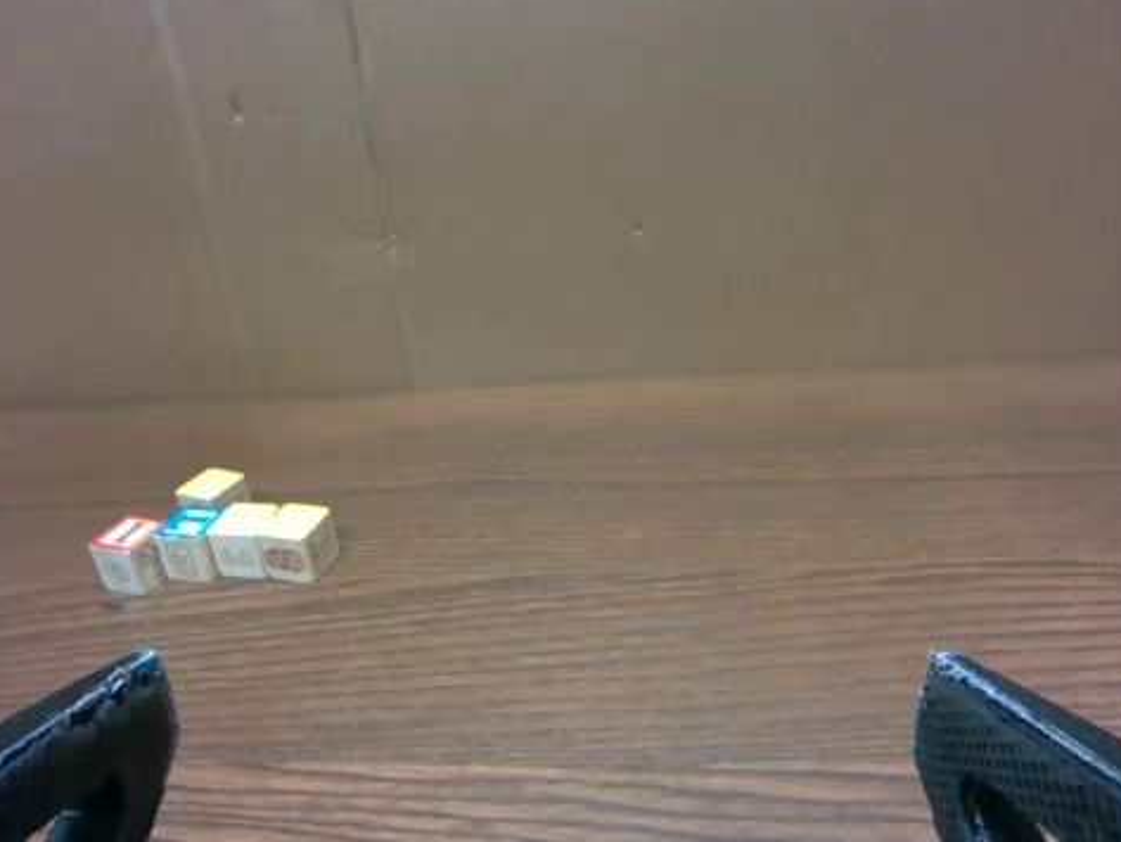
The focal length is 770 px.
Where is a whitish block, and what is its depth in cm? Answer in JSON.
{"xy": [124, 549], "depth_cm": 41.3}
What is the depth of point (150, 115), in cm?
57.2
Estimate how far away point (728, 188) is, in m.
0.557
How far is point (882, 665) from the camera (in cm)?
33.1
